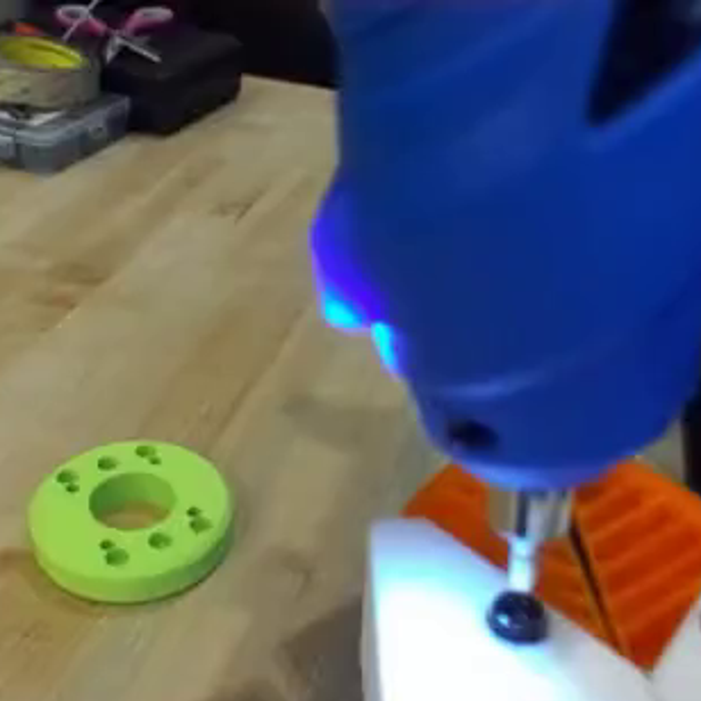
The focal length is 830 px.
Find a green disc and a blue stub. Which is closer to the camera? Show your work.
Green disc: at (133, 501), depth ≈ 38.7 cm
Blue stub: at (538, 196), depth ≈ 7.2 cm
Comparison: 7.2 < 38.7
Closer to the camera: blue stub
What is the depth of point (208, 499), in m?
0.37
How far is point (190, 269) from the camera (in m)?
0.58
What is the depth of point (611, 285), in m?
0.08
